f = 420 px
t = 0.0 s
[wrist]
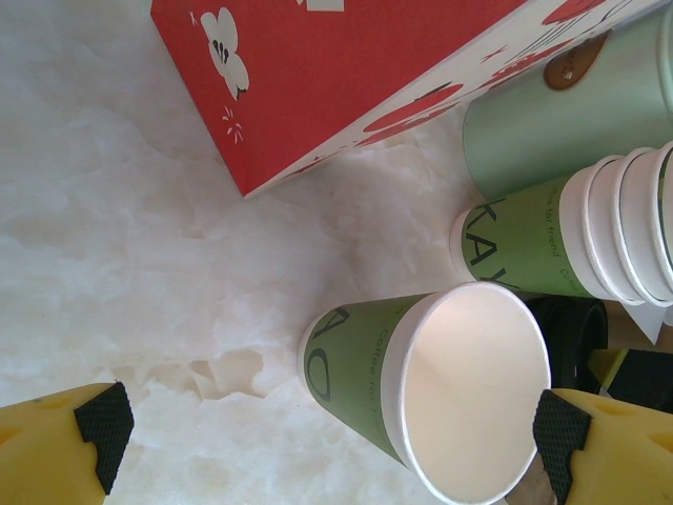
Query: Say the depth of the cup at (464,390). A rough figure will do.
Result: 21 centimetres
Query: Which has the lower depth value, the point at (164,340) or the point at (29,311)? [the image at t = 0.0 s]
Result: the point at (29,311)
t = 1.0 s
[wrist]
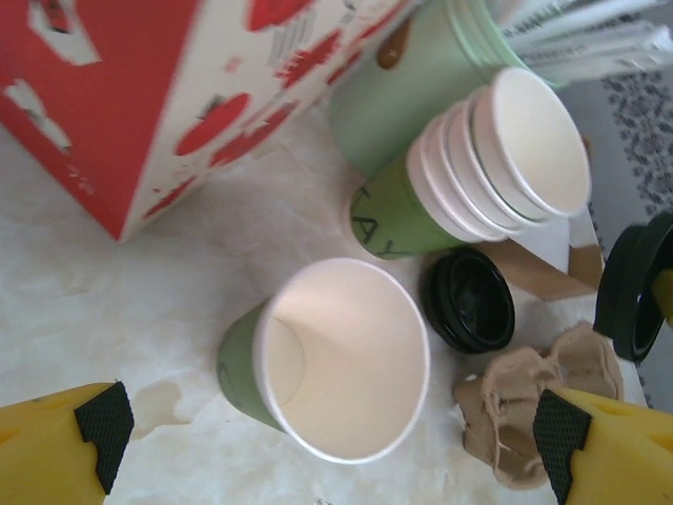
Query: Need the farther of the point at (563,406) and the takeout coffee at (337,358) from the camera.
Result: the takeout coffee at (337,358)
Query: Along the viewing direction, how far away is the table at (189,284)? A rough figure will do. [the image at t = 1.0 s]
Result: 26 centimetres
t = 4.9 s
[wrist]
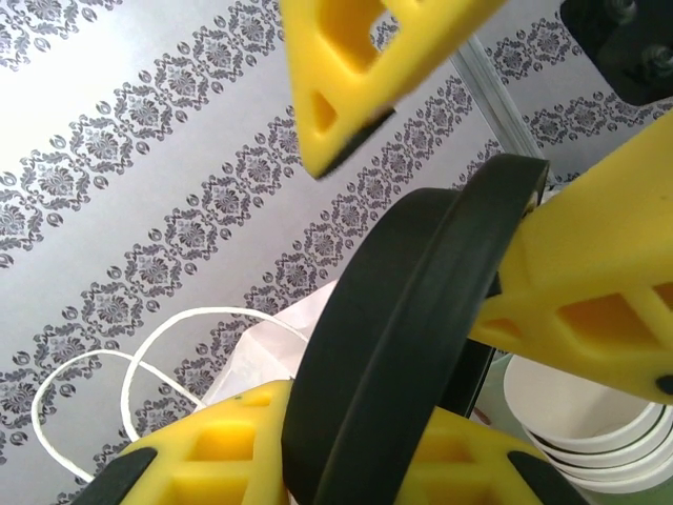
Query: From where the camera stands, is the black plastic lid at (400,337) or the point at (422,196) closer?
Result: the black plastic lid at (400,337)
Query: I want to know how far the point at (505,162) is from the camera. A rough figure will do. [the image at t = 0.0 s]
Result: 31 centimetres
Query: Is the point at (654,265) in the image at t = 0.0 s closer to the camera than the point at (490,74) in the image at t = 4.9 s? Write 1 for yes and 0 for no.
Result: 1
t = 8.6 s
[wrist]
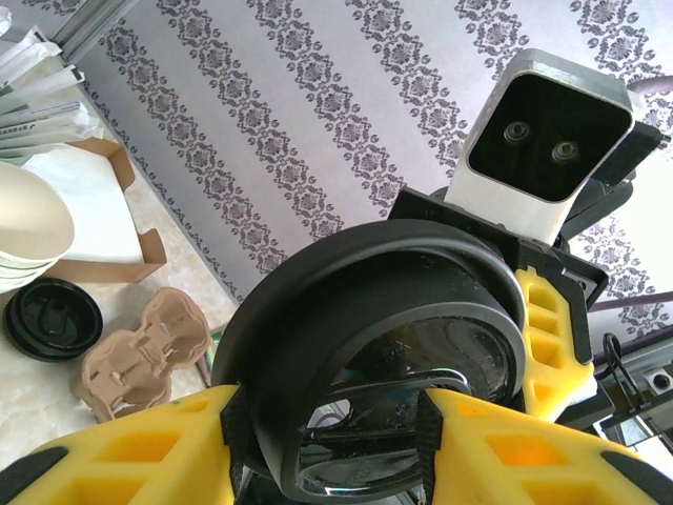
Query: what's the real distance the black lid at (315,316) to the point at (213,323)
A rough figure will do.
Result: 64 centimetres
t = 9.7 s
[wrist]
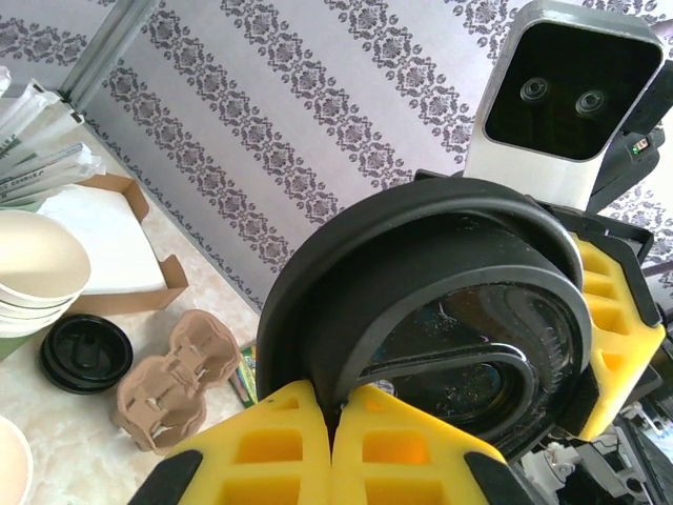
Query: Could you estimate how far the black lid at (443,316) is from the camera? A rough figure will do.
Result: 9 centimetres
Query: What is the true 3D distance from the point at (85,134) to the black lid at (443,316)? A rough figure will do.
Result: 81 centimetres
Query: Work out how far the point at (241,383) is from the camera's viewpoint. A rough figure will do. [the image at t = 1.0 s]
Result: 20 centimetres
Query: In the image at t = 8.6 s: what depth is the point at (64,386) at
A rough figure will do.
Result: 43 centimetres
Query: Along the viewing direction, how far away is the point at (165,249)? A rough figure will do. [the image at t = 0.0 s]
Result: 21 centimetres
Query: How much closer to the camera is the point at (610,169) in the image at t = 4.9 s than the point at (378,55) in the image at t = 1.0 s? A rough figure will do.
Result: 23 centimetres
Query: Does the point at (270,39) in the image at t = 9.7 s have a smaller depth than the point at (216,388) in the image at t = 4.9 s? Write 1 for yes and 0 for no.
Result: 0
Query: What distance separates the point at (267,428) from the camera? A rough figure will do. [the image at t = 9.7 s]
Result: 7 centimetres
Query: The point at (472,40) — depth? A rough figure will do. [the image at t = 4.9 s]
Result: 66 centimetres
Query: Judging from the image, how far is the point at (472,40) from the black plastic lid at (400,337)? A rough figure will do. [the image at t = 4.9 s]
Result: 74 centimetres
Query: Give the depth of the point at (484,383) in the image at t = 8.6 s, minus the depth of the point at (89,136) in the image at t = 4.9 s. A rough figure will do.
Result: -33 centimetres
